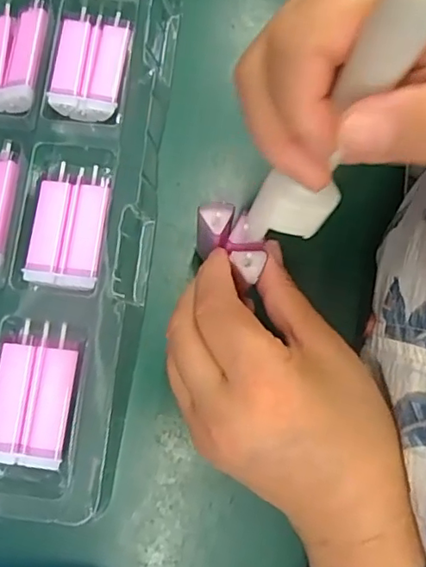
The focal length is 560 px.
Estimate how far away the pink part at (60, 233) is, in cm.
30.9
